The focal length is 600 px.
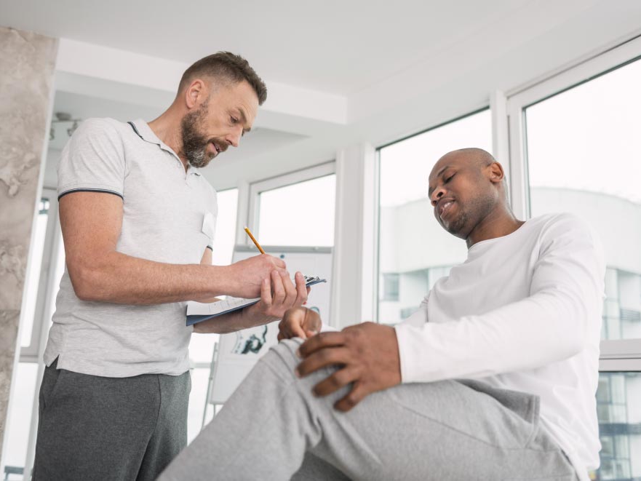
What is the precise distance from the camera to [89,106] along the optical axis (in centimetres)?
434

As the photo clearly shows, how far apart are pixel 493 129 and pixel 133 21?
2125mm

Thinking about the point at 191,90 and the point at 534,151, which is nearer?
the point at 191,90

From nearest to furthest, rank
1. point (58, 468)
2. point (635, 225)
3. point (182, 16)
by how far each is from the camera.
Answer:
point (58, 468)
point (635, 225)
point (182, 16)

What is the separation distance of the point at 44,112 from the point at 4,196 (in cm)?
52

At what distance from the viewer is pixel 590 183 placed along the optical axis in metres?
3.03

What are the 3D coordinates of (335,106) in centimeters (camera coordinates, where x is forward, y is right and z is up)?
(412, 11, 92)

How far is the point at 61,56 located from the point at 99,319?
2694 millimetres

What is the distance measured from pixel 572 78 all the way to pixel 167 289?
2.67m

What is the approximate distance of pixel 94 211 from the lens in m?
1.32

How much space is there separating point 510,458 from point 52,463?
37.8 inches

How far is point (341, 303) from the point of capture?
14.2 feet

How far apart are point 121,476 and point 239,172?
4.00 metres

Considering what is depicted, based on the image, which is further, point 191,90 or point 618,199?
point 618,199

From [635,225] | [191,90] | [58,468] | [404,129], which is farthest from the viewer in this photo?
[404,129]

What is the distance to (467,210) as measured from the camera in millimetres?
1616

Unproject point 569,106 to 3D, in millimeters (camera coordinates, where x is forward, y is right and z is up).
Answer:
(3195, 1337, 720)

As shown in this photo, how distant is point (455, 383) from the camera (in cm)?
88

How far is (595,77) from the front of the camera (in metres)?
3.07

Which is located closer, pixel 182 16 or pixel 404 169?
pixel 182 16

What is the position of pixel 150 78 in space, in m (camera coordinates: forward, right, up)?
(3.69, -1.04, 0.98)

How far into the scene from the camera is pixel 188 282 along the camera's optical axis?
130cm

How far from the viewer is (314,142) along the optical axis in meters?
4.47
